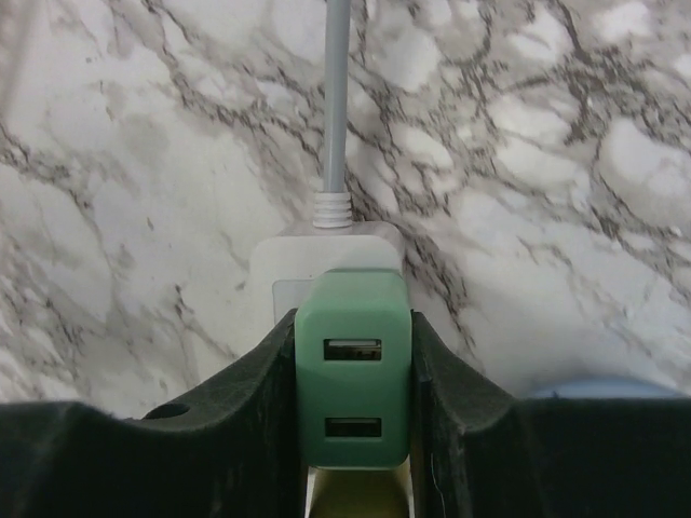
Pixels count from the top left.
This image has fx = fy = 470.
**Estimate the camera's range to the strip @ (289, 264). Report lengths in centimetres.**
15.1

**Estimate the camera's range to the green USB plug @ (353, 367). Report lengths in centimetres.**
10.4

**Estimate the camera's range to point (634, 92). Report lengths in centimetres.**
13.9

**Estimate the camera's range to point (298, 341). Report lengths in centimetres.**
10.6

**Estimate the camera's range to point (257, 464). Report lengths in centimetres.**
7.0

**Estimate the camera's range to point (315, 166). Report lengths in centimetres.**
18.7

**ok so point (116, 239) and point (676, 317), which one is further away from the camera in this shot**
point (116, 239)

